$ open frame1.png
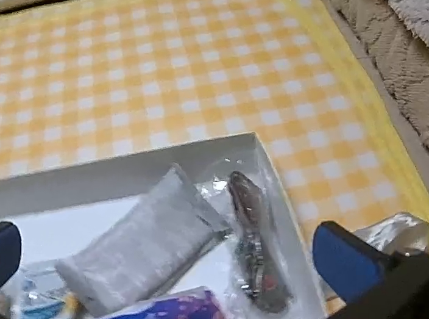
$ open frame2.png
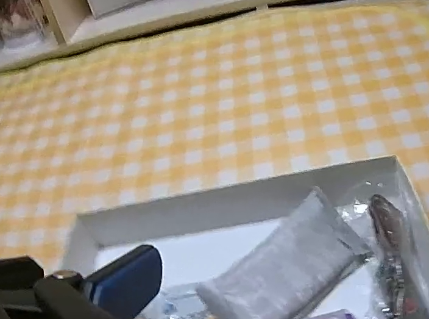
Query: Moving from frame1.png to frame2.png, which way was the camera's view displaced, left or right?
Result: left
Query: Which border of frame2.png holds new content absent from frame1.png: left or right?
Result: left
